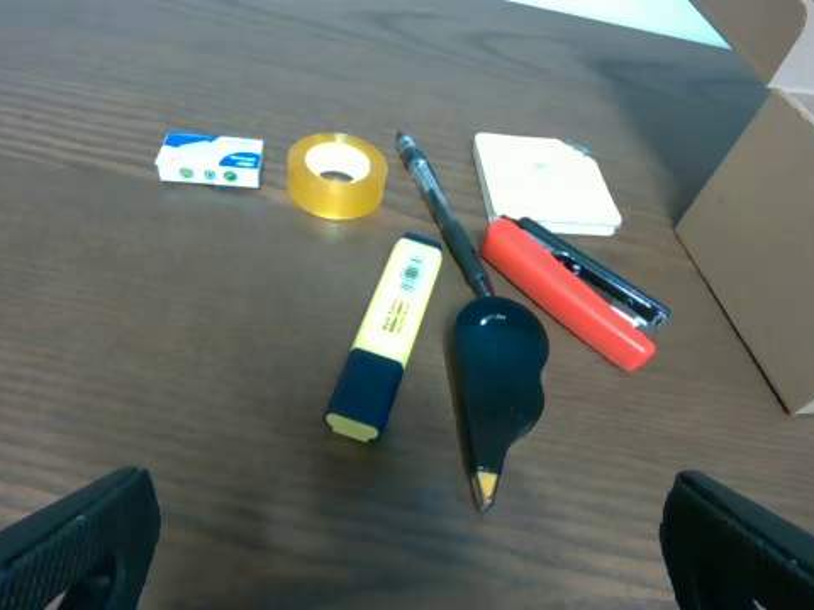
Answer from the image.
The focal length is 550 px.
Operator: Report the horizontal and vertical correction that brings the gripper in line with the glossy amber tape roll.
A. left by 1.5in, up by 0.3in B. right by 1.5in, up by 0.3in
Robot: A. left by 1.5in, up by 0.3in
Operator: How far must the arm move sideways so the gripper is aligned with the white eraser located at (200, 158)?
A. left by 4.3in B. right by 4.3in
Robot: A. left by 4.3in
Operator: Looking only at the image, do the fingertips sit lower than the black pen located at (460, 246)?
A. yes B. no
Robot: A. yes
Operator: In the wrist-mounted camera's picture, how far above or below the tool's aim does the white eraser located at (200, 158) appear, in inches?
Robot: up by 0.6in
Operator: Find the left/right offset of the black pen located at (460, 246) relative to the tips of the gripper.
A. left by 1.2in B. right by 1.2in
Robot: B. right by 1.2in
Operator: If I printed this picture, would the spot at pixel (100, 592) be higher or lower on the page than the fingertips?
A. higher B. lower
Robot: B. lower
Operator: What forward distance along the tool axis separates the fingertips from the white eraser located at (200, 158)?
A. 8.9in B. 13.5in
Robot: A. 8.9in
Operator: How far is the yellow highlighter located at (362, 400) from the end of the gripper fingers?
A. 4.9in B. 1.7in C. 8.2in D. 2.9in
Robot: A. 4.9in
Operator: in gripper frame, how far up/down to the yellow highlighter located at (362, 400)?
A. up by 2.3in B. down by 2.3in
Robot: B. down by 2.3in
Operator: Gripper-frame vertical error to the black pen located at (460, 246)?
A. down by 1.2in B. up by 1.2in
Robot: A. down by 1.2in
